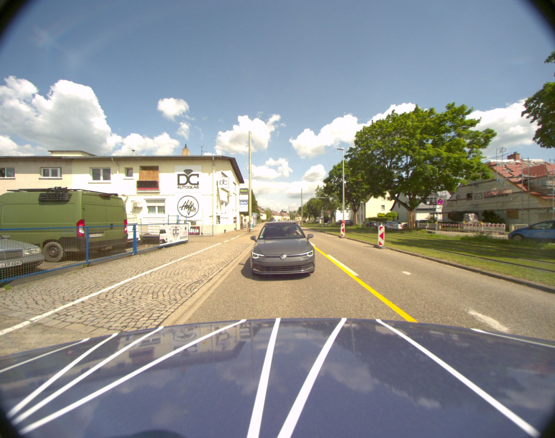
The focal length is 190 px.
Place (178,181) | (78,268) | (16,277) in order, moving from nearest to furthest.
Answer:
(16,277), (78,268), (178,181)

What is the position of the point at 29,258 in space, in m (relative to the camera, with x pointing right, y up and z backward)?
(-6.36, -0.94, -4.98)

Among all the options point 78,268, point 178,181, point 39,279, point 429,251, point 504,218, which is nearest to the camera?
point 39,279

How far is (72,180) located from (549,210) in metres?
48.1

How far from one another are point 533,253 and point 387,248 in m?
6.37

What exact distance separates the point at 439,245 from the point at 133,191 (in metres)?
24.4

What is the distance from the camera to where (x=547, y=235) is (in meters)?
11.2

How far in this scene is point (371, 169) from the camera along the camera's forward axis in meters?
22.6

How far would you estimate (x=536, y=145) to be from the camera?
34.6ft

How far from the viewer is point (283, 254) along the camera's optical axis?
194 inches

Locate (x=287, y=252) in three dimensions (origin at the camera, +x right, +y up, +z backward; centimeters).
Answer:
(23, -82, -501)

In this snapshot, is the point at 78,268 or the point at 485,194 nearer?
the point at 78,268

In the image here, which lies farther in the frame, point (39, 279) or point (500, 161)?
point (500, 161)

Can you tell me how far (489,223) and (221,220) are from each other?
3034 centimetres

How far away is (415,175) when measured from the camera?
20.1 meters

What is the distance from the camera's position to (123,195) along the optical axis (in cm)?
1789

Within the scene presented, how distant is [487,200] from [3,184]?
179ft

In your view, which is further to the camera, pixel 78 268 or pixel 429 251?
pixel 429 251

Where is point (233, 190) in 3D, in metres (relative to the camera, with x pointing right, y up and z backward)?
(-5.70, 3.88, -24.59)

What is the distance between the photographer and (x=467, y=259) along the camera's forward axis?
8045 millimetres

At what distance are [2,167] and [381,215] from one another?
191ft

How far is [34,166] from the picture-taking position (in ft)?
58.9

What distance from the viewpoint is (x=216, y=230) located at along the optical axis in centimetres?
1790
